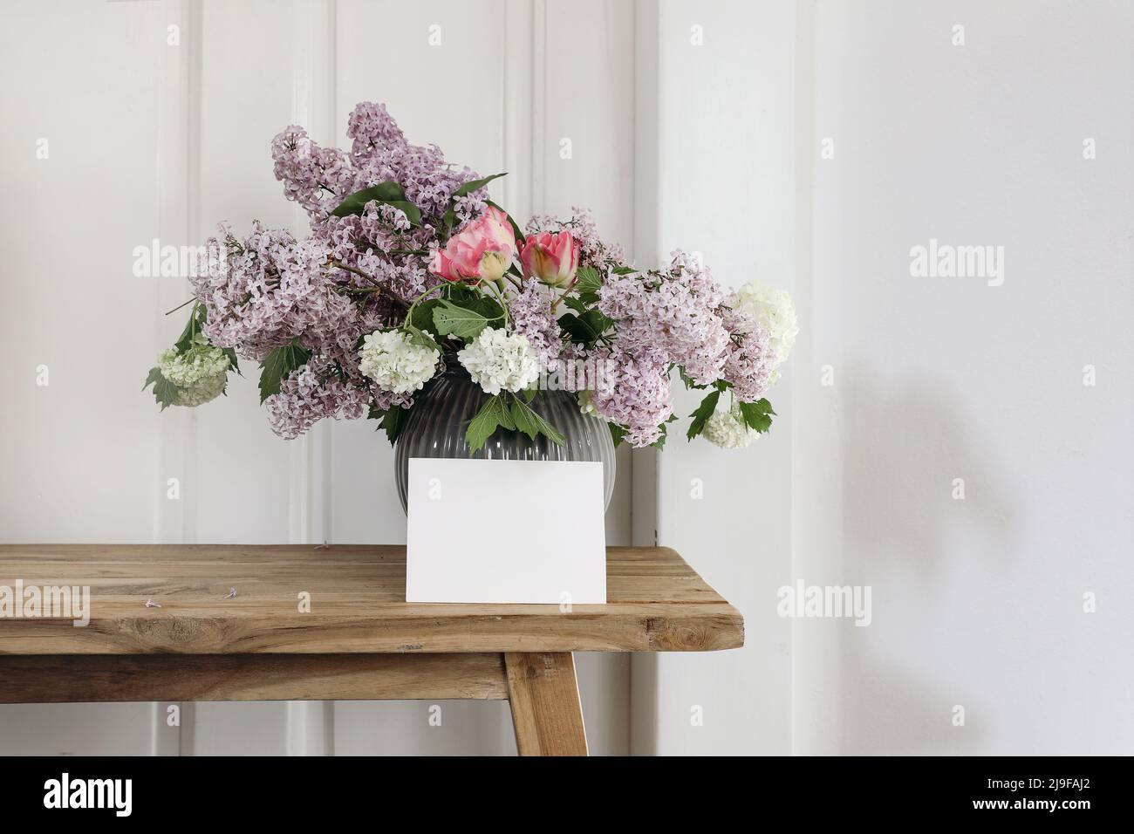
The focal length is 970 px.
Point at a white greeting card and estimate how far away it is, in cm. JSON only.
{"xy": [506, 532], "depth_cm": 78.0}
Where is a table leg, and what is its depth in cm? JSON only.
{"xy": [544, 704], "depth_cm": 75.3}
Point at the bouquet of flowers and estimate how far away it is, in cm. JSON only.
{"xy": [463, 306], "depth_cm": 78.0}
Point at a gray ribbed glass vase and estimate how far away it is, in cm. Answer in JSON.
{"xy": [505, 445], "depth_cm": 82.5}
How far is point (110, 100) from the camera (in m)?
1.072
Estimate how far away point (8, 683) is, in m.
0.768
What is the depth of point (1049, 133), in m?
1.097
